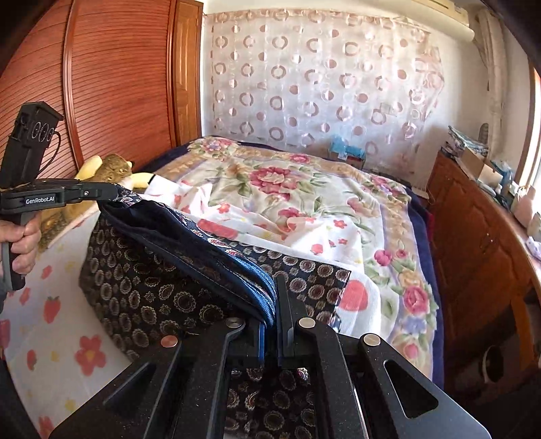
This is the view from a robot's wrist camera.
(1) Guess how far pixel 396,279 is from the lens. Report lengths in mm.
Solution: 574 millimeters.
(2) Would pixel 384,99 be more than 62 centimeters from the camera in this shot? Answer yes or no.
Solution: Yes.
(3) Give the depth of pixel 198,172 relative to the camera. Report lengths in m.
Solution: 0.993 meters.
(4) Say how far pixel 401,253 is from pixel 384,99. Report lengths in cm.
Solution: 142.3 centimeters.
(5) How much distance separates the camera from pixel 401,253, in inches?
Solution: 25.9 inches.
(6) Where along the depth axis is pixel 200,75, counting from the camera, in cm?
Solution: 167.9 centimeters.
